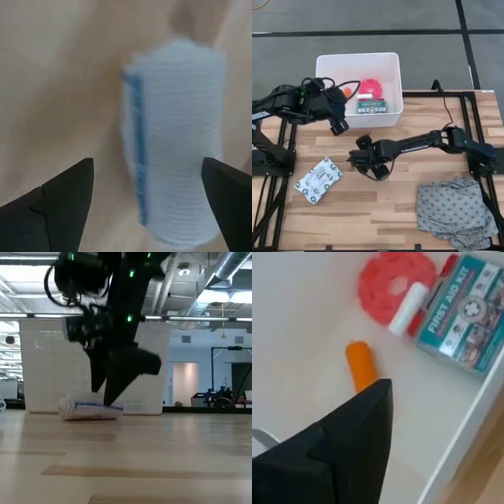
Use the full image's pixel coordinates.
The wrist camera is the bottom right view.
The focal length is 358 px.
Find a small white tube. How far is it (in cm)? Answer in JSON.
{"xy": [407, 310], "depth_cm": 47.9}
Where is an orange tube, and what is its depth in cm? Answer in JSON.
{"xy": [360, 364], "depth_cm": 49.9}
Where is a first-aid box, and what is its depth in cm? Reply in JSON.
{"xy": [471, 311], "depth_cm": 45.3}
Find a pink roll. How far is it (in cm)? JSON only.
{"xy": [392, 280], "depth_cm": 51.3}
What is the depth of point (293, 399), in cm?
49.4
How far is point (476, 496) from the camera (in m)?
0.44
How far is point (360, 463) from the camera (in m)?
0.07
